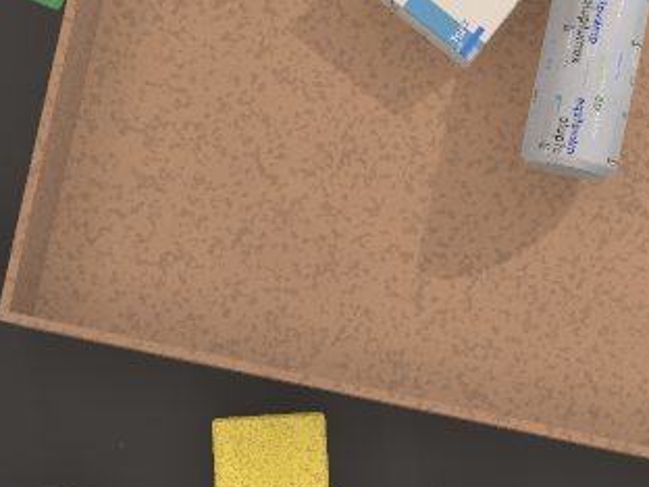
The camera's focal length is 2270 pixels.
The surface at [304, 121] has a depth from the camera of 1.3 m.
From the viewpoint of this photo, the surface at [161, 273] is 1.3 m away.
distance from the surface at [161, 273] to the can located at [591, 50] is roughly 0.3 m
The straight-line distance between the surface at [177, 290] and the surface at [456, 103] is 0.2 m.
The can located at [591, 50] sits 1.2 m from the camera.
